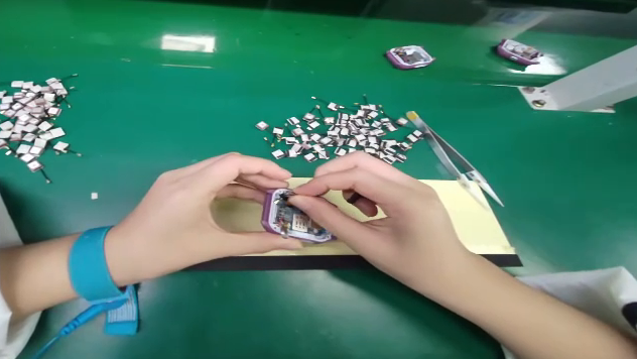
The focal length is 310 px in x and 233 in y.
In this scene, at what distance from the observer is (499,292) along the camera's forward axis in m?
0.233

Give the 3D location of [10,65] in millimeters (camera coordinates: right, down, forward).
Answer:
(-635, -299, 453)

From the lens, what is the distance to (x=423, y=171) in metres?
0.324

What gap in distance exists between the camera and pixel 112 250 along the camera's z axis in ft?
0.520

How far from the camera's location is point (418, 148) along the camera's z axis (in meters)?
0.330

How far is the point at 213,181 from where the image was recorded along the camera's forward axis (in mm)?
163

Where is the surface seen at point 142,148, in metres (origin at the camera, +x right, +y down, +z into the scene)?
(-0.141, -0.029, 0.226)

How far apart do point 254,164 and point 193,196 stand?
0.135 feet

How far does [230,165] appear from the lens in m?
0.169

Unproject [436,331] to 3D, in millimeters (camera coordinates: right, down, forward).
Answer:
(66, 125, 271)

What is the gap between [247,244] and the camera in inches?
7.38

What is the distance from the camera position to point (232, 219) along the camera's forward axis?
24.3 cm

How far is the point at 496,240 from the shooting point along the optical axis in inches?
12.76
